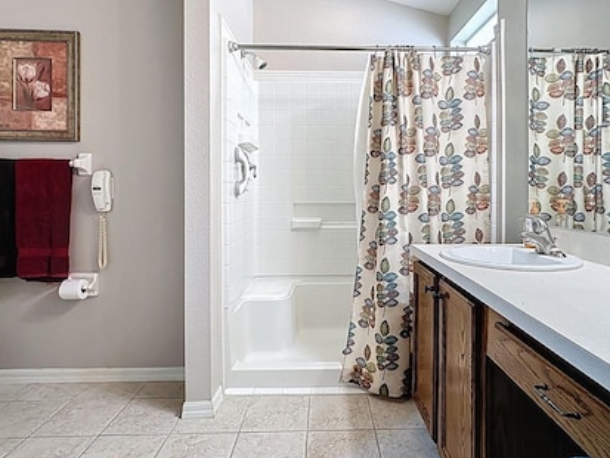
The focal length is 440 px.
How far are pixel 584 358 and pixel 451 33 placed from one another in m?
2.80

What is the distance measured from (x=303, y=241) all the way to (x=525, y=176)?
5.44 ft

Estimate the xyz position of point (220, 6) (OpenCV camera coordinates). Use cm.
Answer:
(-43, -114, 217)

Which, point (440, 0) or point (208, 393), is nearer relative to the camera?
point (208, 393)

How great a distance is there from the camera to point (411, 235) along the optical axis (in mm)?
2183

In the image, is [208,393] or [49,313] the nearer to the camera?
[208,393]

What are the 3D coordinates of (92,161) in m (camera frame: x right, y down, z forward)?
(-1.16, -0.38, 2.46)

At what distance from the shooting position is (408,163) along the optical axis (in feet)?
7.09

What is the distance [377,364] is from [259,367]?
2.03 feet

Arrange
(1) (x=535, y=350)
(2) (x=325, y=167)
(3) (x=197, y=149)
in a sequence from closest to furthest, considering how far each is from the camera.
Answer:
1. (1) (x=535, y=350)
2. (3) (x=197, y=149)
3. (2) (x=325, y=167)

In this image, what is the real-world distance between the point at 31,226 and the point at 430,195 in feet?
6.79

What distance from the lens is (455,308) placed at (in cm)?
142

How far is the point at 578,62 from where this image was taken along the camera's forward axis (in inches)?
59.6

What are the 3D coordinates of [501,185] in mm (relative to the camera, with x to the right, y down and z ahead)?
(990, -222, 2111)

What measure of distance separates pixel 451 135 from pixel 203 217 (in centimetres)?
130

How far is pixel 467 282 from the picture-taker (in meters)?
1.30

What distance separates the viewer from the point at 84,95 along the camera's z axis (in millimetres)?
2431

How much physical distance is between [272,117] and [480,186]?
5.32 ft

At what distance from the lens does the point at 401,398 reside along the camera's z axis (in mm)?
2230

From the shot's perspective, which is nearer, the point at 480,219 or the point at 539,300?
the point at 539,300

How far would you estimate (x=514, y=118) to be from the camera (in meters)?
1.96

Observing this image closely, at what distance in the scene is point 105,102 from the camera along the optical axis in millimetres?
2436

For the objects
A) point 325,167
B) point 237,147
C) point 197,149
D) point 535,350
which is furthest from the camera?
point 325,167
